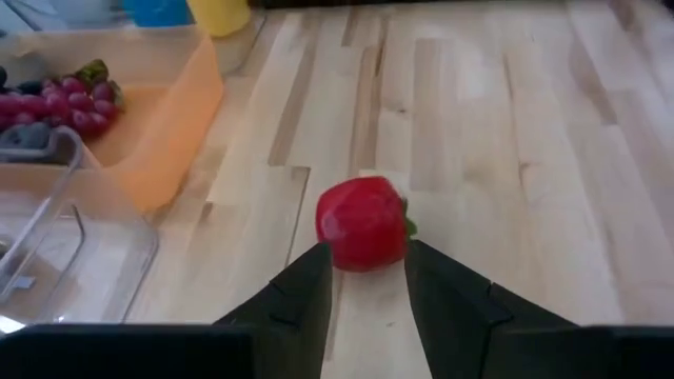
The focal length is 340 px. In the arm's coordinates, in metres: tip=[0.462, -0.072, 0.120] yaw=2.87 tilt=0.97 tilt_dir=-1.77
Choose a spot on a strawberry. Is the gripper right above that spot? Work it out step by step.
Strawberry: at (365, 230)
Spot straight below the gripper: (378, 342)
Error right in the picture ~ -0.003 m
Error up in the picture ~ 0.052 m
Picture right, in the arm's axes = (cos(yaw), sin(yaw)) = (cos(2.87), sin(2.87)) = (-0.963, 0.268)
Picture up, in the arm's axes = (-sin(yaw), cos(yaw)) = (-0.268, -0.963)
Move = error right * picture right + error up * picture up = -0.003 * (-0.963, 0.268) + 0.052 * (-0.268, -0.963) = (-0.011, -0.051) m
Target = tip + move = (0.462, -0.072) + (-0.011, -0.051) = (0.451, -0.123) m
Distance to move = sqrt((-0.011)**2 + (-0.051)**2) = 0.052 m
Lined up (within 0.02 m)? 0.052 >= 0.02, so no
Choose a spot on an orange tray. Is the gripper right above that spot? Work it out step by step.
Orange tray: at (160, 59)
Spot straight below the gripper: (378, 342)
Error right in the picture ~ -0.221 m
Error up in the picture ~ 0.291 m
Picture right, in the arm's axes = (cos(yaw), sin(yaw)) = (cos(2.87), sin(2.87)) = (-0.963, 0.268)
Picture up, in the arm's axes = (-sin(yaw), cos(yaw)) = (-0.268, -0.963)
Move = error right * picture right + error up * picture up = -0.221 * (-0.963, 0.268) + 0.291 * (-0.268, -0.963) = (0.135, -0.339) m
Target = tip + move = (0.462, -0.072) + (0.135, -0.339) = (0.597, -0.411) m
Distance to move = sqrt(0.135**2 + (-0.339)**2) = 0.365 m
Lined up (within 0.02 m)? 0.365 >= 0.02, so no
